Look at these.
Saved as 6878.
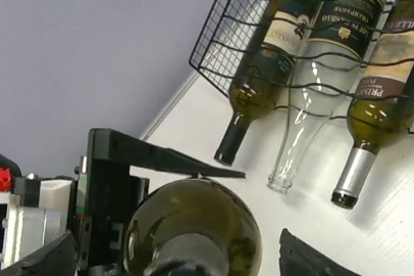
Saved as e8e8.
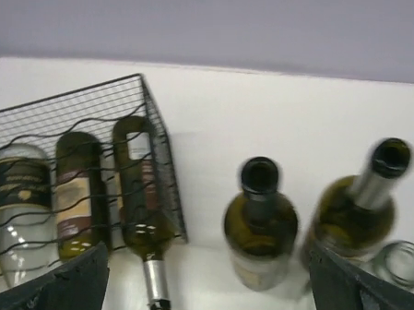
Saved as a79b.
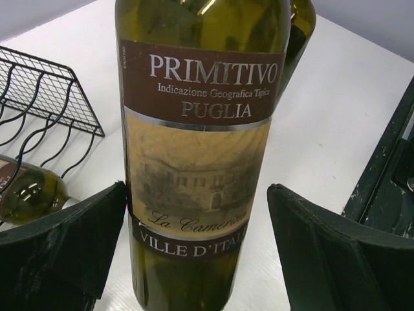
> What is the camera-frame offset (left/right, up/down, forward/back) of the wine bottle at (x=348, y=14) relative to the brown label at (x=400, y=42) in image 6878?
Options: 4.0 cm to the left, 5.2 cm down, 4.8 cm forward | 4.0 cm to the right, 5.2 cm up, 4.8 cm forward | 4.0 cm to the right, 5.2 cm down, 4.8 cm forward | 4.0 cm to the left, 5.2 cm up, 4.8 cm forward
4.0 cm to the left, 5.2 cm up, 4.8 cm forward
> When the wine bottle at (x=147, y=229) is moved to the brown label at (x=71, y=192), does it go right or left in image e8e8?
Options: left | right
left
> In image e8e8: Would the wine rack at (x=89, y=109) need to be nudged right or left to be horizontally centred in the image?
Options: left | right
right
